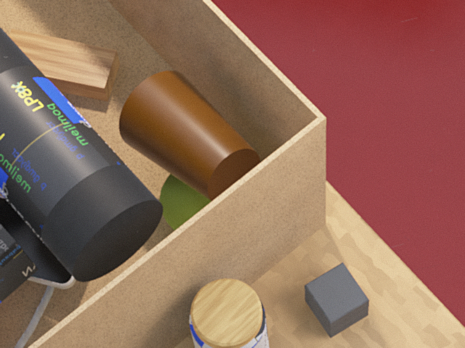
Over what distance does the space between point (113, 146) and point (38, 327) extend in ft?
0.607

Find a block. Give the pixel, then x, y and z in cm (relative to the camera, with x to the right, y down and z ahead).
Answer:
(71, 64), at (-14.9, -10.2, 146.1)

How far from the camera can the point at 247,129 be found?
1.407m

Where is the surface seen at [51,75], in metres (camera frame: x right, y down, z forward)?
(-0.168, -0.091, 1.457)

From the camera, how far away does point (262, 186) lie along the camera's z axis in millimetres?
1231

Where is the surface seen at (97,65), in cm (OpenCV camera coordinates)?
(-12.5, -10.1, 145.9)

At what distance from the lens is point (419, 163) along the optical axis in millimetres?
2245

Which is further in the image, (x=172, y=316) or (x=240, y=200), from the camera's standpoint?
(x=172, y=316)

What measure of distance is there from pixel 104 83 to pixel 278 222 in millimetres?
238

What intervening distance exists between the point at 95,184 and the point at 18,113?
87mm

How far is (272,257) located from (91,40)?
0.289 m

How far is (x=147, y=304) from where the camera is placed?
124.6cm

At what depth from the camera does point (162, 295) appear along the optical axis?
4.121ft

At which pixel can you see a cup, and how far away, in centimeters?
[185,134], 130.9 centimeters

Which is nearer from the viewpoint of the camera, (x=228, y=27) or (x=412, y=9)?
(x=228, y=27)

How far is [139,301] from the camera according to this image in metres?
1.229

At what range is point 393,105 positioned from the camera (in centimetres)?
228.5

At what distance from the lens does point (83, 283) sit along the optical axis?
1402 mm

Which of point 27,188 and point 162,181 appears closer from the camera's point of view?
point 27,188
